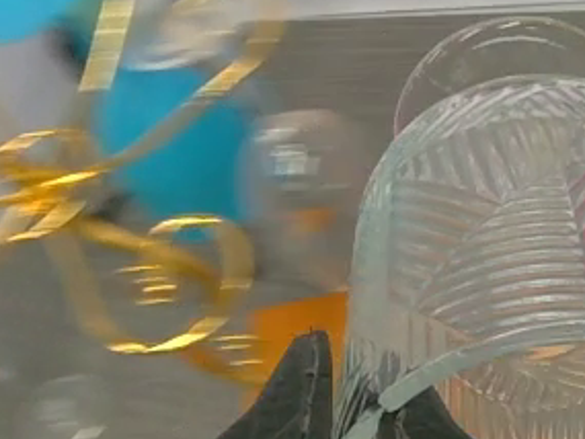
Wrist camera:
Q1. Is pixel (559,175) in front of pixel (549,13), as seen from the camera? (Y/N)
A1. Y.

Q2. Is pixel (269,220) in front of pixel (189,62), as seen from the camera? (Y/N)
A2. N.

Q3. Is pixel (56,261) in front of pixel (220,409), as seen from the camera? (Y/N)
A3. N.

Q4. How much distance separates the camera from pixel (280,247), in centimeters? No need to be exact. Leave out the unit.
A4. 45

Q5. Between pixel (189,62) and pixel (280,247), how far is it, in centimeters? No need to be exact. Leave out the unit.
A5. 12

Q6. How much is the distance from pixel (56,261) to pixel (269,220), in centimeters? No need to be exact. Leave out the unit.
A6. 46

